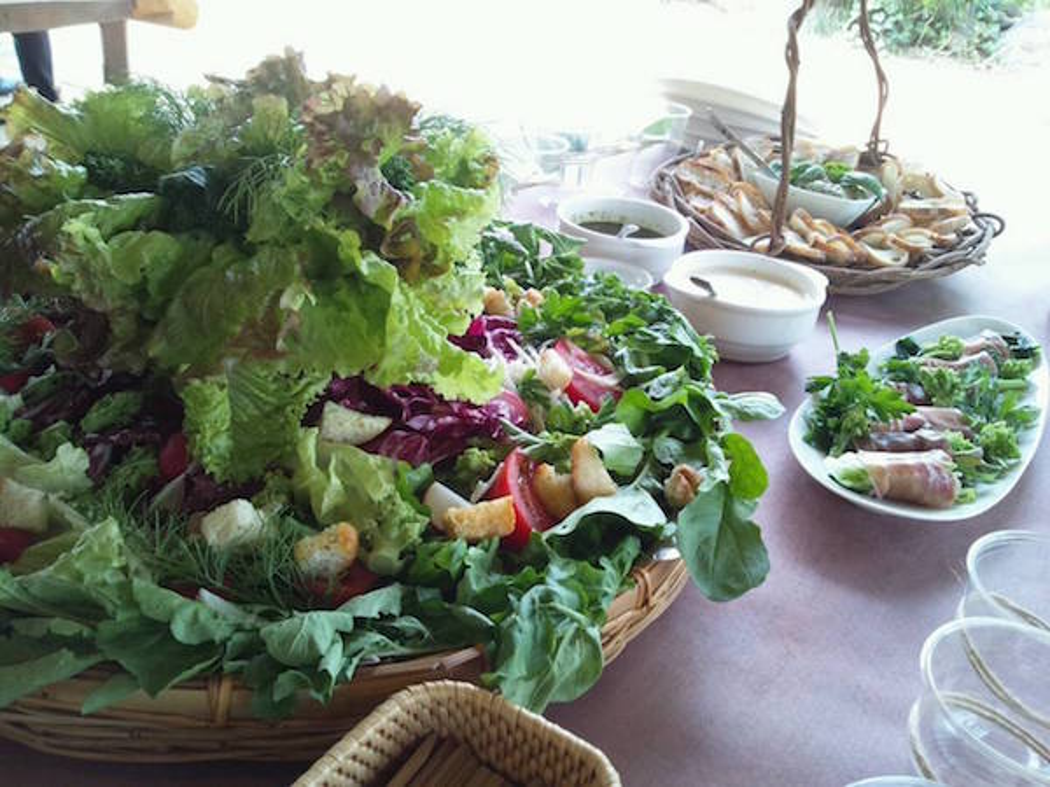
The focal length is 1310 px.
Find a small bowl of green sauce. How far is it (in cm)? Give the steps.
Pixel: (625, 231)
Edge pixels: (559, 212), (685, 245)
Apparent size = √((685 - 559)² + (245 - 212)²) = 130 px
Physical size ≈ 13.5 cm
Distance = focal length · physical size / apparent size = 1310 · 13.5 / 130 = 136.0 cm
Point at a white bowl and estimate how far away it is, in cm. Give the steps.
Pixel: (751, 317)
Edge pixels: (664, 284), (816, 319)
Apparent size = √((816 - 664)² + (319 - 284)²) = 156 px
Physical size ≈ 14.6 cm
Distance = focal length · physical size / apparent size = 1310 · 14.6 / 156 = 122.6 cm
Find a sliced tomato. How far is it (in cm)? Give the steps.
Pixel: (520, 497)
Edge pixels: (511, 452), (527, 543)
Apparent size = √((527 - 511)² + (543 - 452)²) = 92 px
Physical size ≈ 6.3 cm
Distance = focal length · physical size / apparent size = 1310 · 6.3 / 92 = 89.7 cm
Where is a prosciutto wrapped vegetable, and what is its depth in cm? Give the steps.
Pixel: (900, 476)
Edge pixels: (826, 464), (959, 485)
Apparent size = √((959 - 826)² + (485 - 464)²) = 135 px
Physical size ≈ 10.4 cm
Distance = focal length · physical size / apparent size = 1310 · 10.4 / 135 = 100.9 cm
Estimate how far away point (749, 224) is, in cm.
152.2
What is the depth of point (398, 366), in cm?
83.7
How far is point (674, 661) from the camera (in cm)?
89.0
